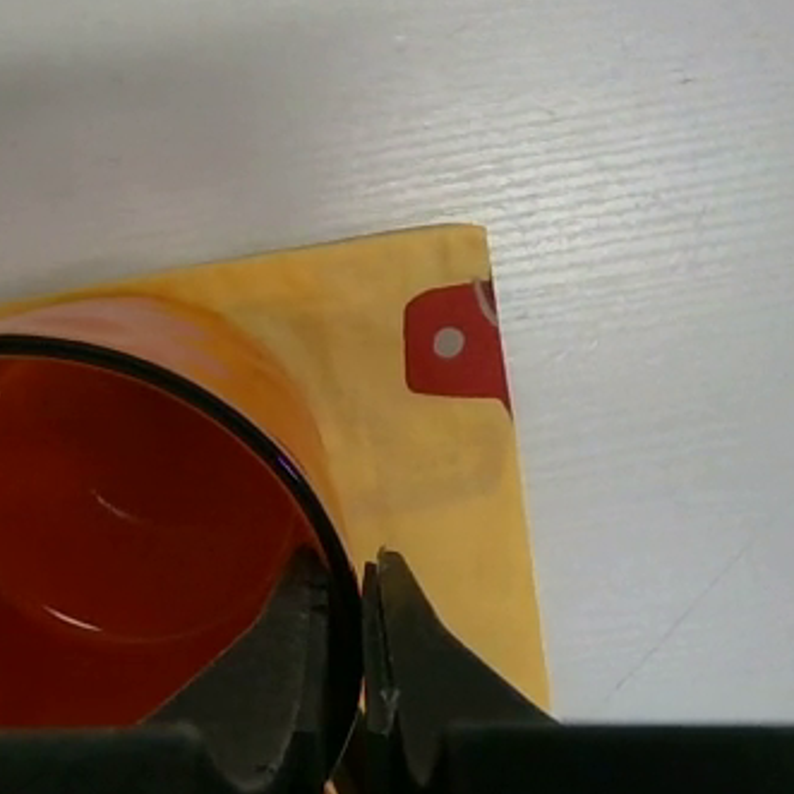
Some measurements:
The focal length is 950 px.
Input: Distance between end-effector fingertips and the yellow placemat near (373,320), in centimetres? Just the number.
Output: 7.0
